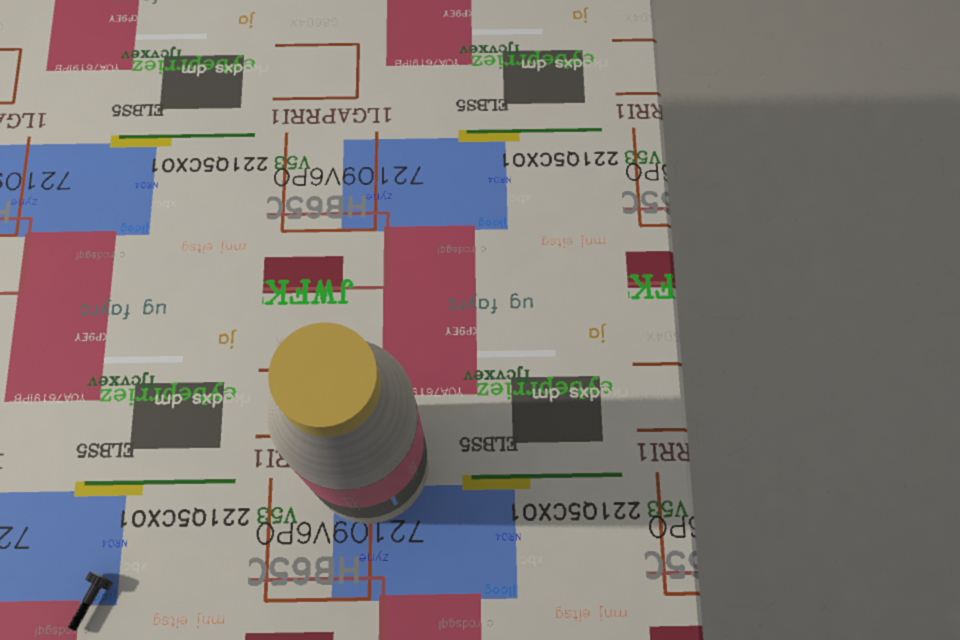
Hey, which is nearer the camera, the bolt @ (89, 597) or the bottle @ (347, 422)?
bottle
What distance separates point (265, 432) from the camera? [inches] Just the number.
16.8
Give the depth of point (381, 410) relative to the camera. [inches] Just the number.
12.4
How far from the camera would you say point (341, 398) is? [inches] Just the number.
11.6
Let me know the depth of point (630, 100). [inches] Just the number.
18.6
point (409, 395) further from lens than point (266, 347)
nope
